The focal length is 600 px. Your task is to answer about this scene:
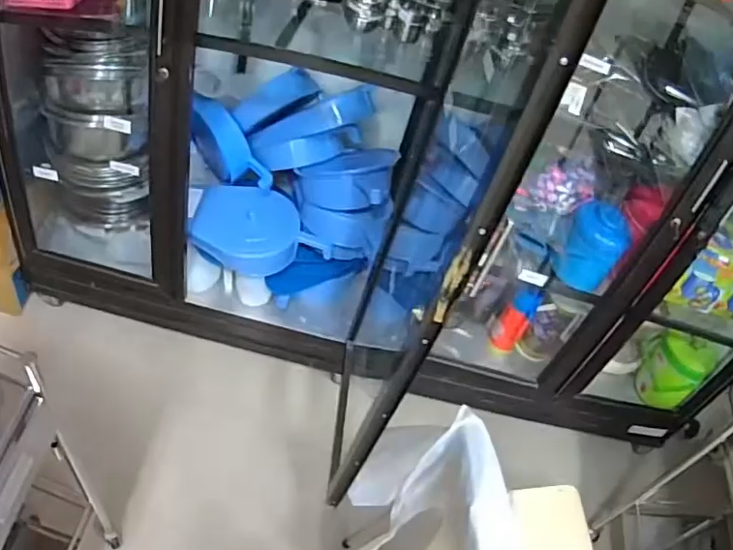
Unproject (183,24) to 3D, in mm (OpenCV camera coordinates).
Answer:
(-318, -451, 962)

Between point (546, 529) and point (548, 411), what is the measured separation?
23.13 inches

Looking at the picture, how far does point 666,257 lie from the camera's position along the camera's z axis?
46.59 inches

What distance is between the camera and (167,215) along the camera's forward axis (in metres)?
1.30

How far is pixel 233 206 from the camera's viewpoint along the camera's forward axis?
147.8 cm

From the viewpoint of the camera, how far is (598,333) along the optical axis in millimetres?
1400

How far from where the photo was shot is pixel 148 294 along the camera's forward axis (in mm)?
1598

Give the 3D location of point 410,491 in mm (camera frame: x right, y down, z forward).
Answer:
(76, 352, 929)

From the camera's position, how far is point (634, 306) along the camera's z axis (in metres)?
1.31

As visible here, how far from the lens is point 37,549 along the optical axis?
1595 mm

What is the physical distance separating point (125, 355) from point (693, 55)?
7.257 ft

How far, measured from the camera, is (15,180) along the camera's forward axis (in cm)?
135.1

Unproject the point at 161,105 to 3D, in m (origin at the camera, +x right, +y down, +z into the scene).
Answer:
(-0.395, -0.337, 1.089)

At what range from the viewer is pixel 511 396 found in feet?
5.38

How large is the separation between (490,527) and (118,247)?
122.5 cm
